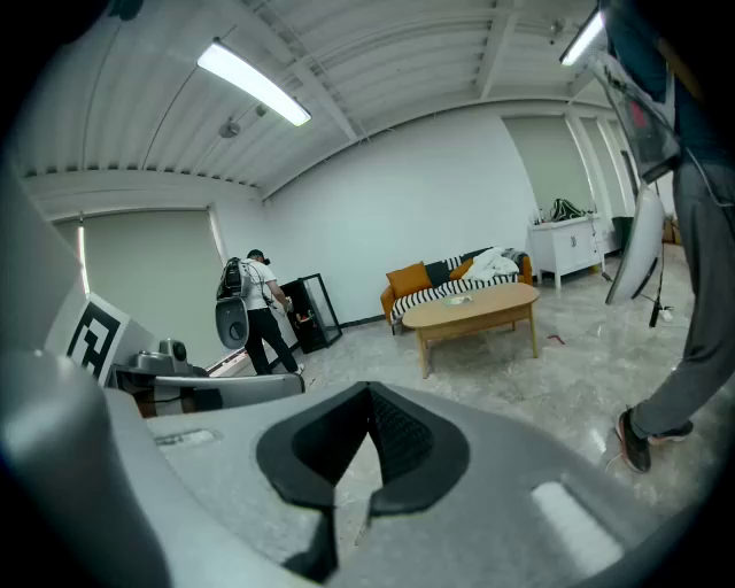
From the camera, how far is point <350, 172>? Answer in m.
2.203 m.
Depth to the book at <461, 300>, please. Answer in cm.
118.9 cm.
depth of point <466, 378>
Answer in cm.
103.8 cm.
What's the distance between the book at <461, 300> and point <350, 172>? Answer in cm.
228.9 cm.
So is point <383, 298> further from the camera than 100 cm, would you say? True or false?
True.
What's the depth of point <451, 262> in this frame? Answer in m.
2.117 m.
